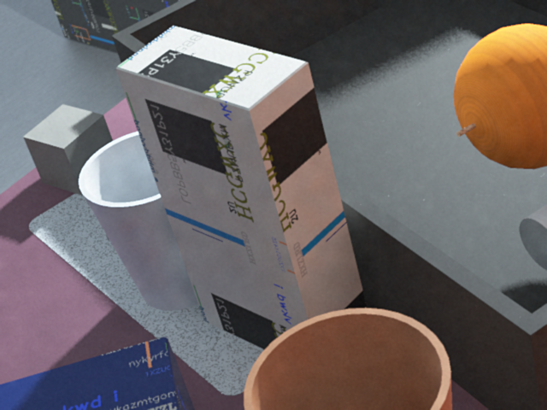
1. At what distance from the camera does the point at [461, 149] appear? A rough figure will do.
About 724 millimetres.
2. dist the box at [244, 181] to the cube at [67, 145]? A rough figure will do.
Just about 241 millimetres.
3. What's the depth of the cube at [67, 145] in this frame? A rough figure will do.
Around 758 millimetres.
